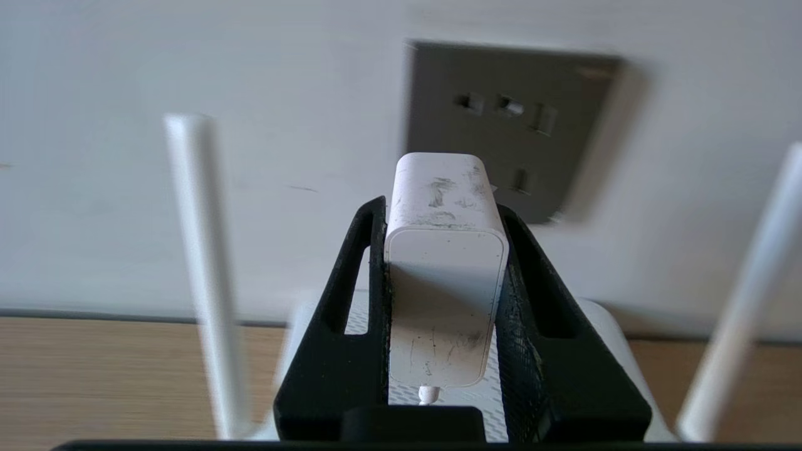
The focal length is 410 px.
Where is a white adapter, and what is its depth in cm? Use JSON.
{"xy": [445, 275], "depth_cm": 10.0}
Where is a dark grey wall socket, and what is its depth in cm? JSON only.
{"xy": [507, 125], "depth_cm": 18.5}
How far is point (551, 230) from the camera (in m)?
0.24
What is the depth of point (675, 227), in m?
0.24
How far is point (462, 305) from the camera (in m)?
0.10
